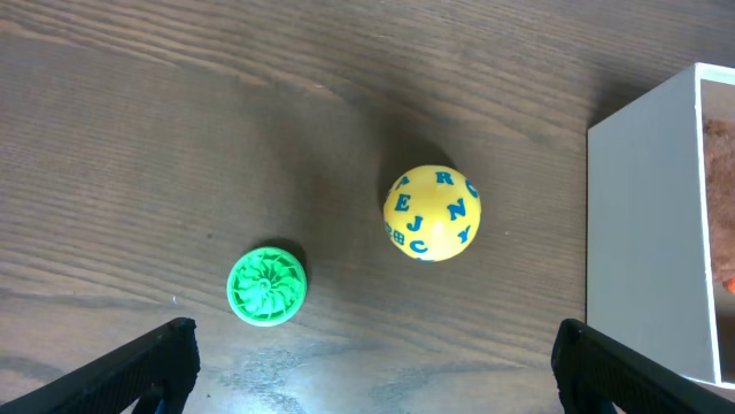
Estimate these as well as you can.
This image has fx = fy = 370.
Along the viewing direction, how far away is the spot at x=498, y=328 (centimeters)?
Roughly 28.0 cm
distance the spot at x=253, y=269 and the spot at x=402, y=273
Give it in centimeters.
Roughly 10.8 cm
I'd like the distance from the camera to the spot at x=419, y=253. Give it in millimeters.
Roughly 242 mm
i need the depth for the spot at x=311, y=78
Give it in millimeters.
Roughly 309 mm
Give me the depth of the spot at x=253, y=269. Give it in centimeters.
Roughly 24.9 cm
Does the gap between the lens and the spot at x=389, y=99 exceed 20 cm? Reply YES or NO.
YES
